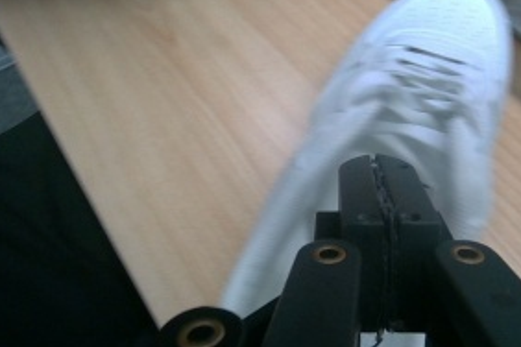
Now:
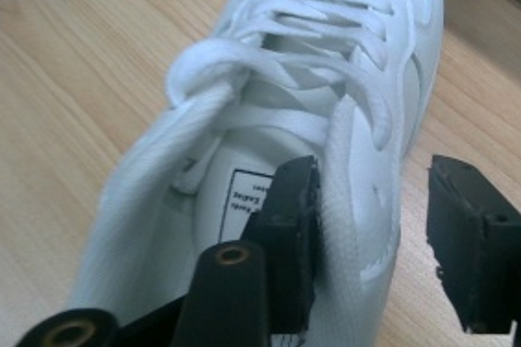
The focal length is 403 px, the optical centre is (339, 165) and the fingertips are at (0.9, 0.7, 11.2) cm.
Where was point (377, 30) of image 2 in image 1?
[471, 79]
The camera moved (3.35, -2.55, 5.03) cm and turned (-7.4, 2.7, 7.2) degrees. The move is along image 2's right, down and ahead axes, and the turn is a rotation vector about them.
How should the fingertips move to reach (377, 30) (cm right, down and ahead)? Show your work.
In image 1: (471, 79)
Lens distortion: small
Without the rotation = (471, 79) rotated by (7.4, -2.7, -7.2) degrees = (440, 9)
Shift in x = 440 − 377 = 63 px
Pixels from centre = 440 − 339 = 101 px
Depth = (focal length × move right − pixels from centre × move ahead) ÷ shift = (403 × 3.35 − 101 × 5.03) ÷ 63 = (1350.05 − 508.03) ÷ 63 = 842.02 ÷ 63 = 13.4 cm
Right of the camera = (x − centre x) × depth ÷ focal length = (377 − 339) × 13.4 ÷ 403 = 1.3 cm
Down from the camera = (y − centre y) × depth ÷ focal length = (30 − 165) × 13.4 ÷ 403 = -4.5 cm
From the fingertips = (right, down, depth) − fingertips = (1.3, -4.5, 13.4) − (0.9, 0.7, 11.2) = (0.4, -5.2, 2.2) cm
Between the fingers? no
